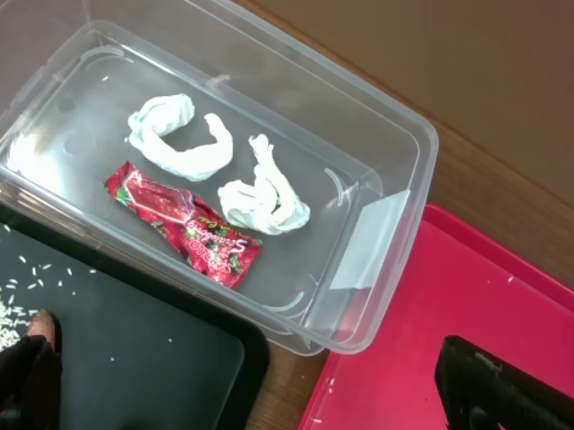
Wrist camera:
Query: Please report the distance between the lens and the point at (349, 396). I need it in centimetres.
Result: 33.4 cm
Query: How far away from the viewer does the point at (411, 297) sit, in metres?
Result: 0.379 m
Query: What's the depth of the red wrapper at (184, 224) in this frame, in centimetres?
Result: 31.5 cm
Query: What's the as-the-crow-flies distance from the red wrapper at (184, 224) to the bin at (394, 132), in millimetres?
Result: 183 mm
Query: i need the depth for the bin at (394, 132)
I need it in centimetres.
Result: 32.4 cm
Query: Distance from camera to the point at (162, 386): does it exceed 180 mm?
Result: yes
